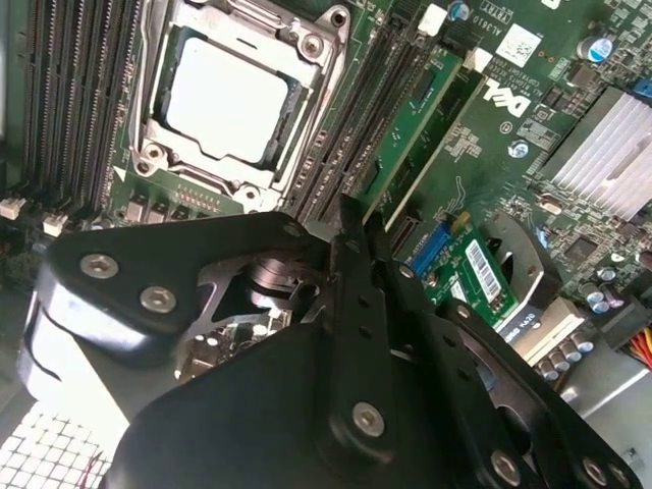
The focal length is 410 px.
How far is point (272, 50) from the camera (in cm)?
15.4
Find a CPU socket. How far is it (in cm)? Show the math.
Position in the image: (240, 75)
Edges: (138, 92), (324, 111)
Size in the image = sqrt((324 - 138)^2 + (111 - 92)^2) = 187 px
True size ≈ 7.8 cm
Depth = focal length * true size / size in the image = 410 * 7.8 / 187 = 17.1 cm
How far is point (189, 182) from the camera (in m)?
0.19
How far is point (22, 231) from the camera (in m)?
0.21
